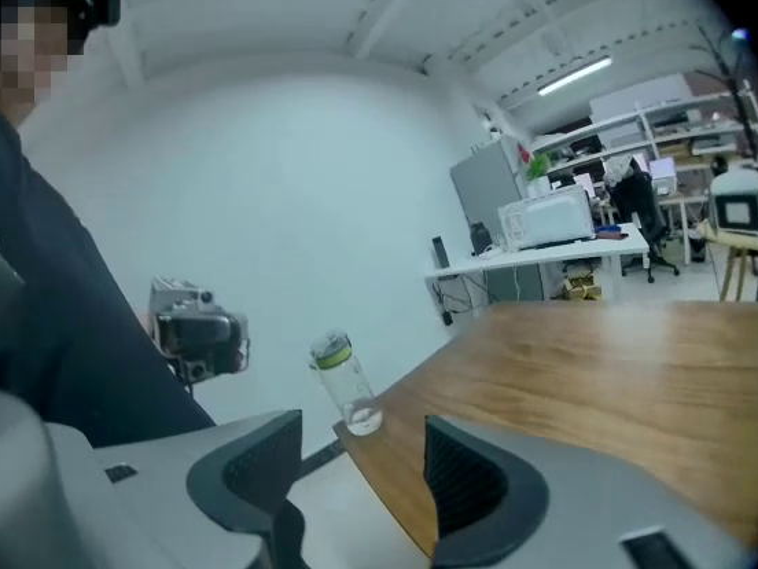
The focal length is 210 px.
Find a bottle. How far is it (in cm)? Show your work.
Location: (343, 382)
Edge pixels: (327, 391), (365, 375)
Apparent size = sqrt((365 - 327)**2 + (391 - 375)**2) = 41 px
Physical size ~ 6.4 cm
Distance from the camera = focal length * physical size / apparent size = 210 * 6.4 / 41 = 32.8 cm
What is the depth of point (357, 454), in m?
0.300
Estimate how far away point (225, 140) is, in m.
0.802
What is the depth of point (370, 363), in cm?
123.0
